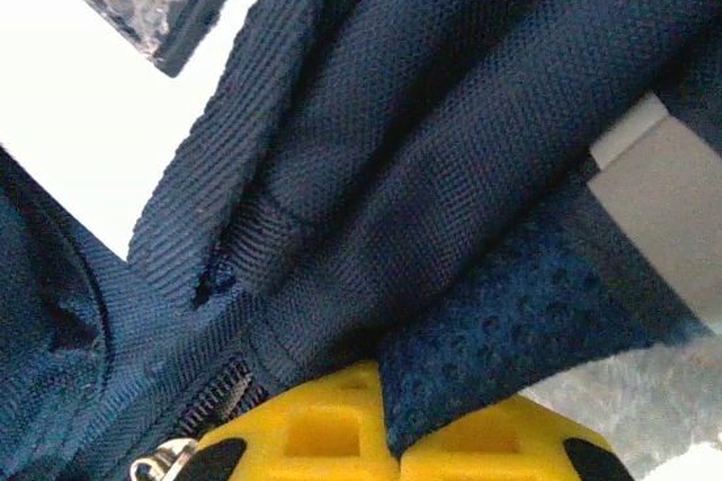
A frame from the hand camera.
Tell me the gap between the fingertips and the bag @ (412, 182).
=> around 0.040 metres
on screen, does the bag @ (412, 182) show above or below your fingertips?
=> above
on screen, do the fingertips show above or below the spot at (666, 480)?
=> above
